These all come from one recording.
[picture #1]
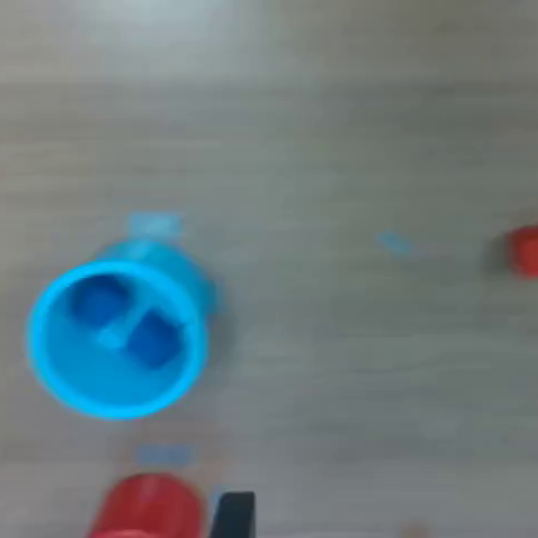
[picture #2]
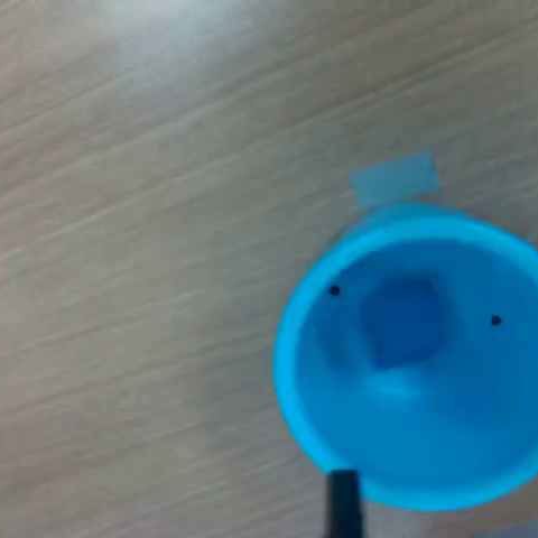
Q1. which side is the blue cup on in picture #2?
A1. right

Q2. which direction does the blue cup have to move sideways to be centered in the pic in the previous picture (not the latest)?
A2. right

